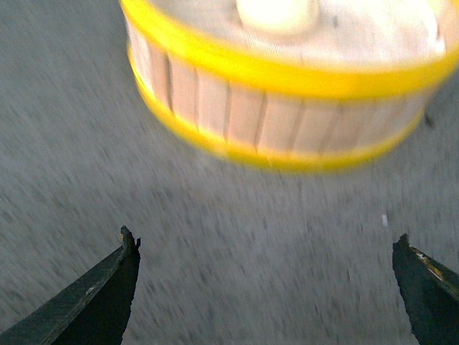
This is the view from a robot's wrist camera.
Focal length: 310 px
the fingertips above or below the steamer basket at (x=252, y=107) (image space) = below
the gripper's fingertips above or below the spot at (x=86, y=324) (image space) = above
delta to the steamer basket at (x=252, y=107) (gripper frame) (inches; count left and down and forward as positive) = (0.0, -1.1, 2.8)
